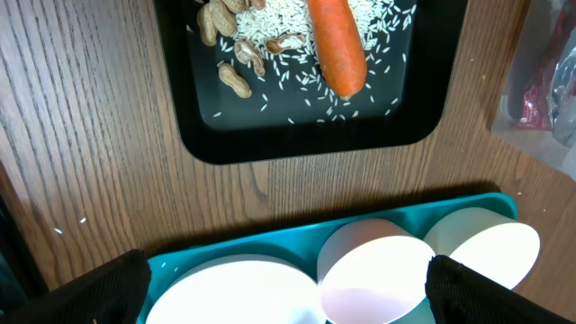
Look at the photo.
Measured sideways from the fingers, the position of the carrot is 3.2 centimeters to the right.
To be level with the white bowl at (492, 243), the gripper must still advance 14.9 centimeters.
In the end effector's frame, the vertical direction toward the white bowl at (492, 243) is down.
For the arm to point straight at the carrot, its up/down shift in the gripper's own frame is 5.9 centimeters up.
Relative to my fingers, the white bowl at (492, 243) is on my right.
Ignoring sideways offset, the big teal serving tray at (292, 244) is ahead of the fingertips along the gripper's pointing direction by 15.5 centimeters.
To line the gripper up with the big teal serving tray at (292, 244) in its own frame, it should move 0.4 centimeters to the right and 12.8 centimeters down.
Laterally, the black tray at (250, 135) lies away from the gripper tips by 3.0 centimeters to the left.
